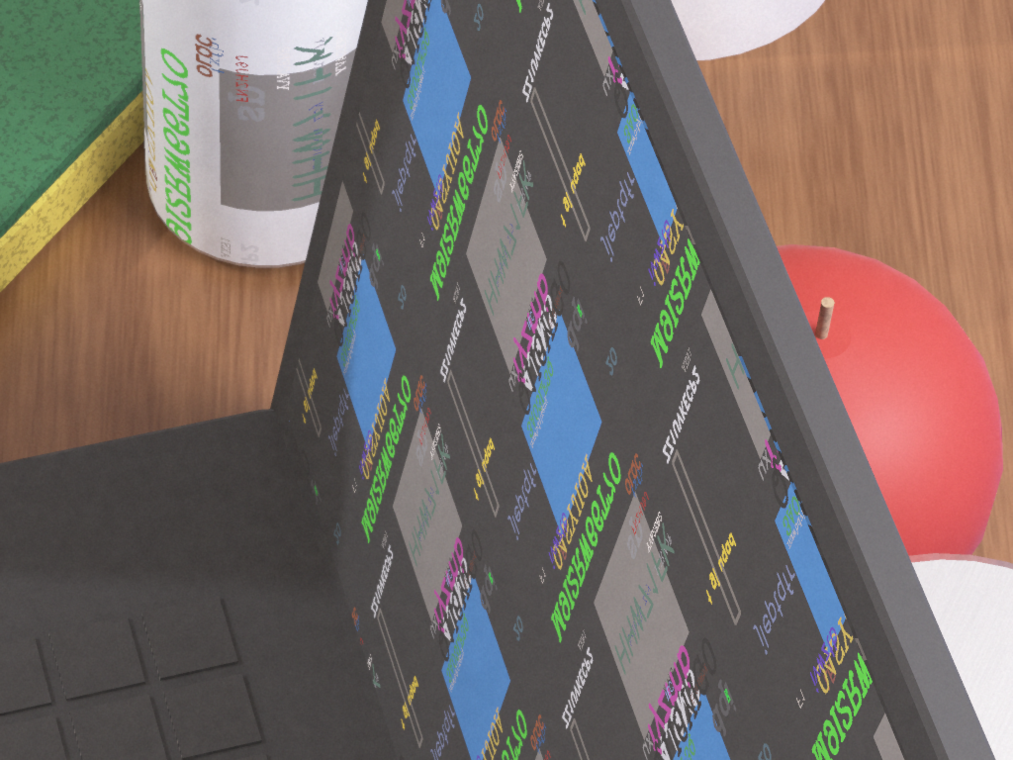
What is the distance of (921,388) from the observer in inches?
28.28

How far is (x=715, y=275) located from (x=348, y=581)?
21.3 cm

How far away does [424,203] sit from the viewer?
0.67m

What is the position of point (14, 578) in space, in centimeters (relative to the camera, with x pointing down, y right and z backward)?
(4.0, -10.0, -75.1)

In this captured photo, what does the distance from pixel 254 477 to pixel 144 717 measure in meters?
0.06

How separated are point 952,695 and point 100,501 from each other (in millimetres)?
304

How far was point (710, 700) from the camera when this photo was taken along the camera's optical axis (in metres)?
0.56

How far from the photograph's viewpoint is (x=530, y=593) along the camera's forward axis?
0.64 metres

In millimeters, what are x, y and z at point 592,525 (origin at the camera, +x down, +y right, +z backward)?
(24, 14, -604)

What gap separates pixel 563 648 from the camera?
62.3 cm

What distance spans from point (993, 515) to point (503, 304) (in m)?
0.19

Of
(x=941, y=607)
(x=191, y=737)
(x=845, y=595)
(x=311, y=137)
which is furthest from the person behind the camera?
(x=311, y=137)

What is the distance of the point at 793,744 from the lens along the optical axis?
1.753ft

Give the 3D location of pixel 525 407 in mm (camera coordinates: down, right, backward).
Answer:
(5, 3, -628)

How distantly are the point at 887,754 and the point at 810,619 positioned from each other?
28 millimetres

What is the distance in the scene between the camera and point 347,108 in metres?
0.71

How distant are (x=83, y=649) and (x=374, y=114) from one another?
0.13 m

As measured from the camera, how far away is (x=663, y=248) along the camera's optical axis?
56.1 cm

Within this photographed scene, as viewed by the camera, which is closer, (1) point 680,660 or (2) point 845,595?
(2) point 845,595

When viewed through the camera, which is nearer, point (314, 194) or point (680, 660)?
point (680, 660)

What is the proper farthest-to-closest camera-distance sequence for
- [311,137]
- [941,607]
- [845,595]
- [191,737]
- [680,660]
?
[311,137], [191,737], [941,607], [680,660], [845,595]

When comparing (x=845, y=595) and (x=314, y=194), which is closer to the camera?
(x=845, y=595)

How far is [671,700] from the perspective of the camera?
1.898 feet
